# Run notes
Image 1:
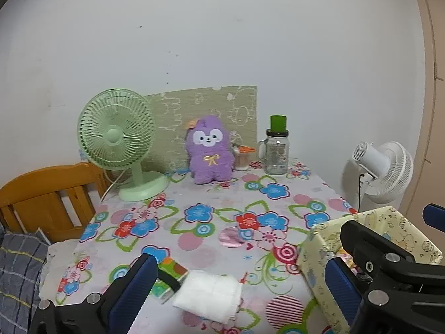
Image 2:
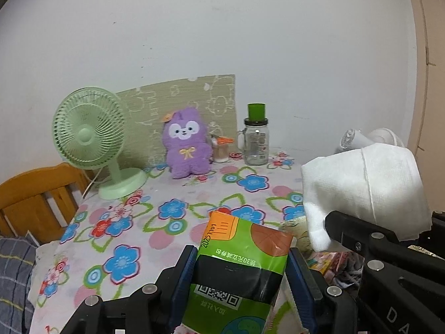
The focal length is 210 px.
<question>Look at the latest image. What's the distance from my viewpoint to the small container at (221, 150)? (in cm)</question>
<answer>63.6 centimeters.</answer>
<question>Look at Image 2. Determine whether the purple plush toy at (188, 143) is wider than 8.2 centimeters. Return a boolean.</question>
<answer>True</answer>
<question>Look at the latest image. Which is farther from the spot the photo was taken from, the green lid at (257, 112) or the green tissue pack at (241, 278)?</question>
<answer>The green lid.</answer>
